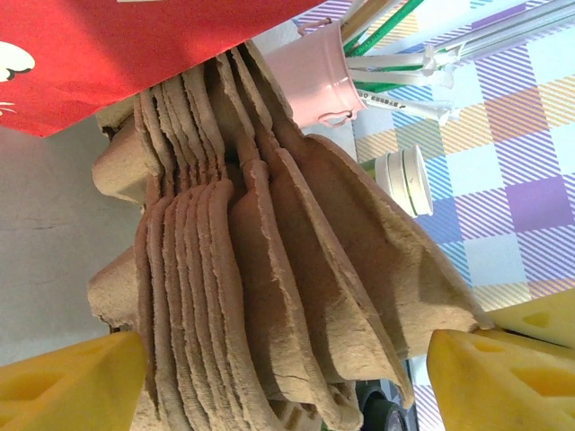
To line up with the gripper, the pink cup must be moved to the left in this image.
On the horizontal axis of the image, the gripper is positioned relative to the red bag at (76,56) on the right.
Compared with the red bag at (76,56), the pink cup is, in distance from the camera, farther.
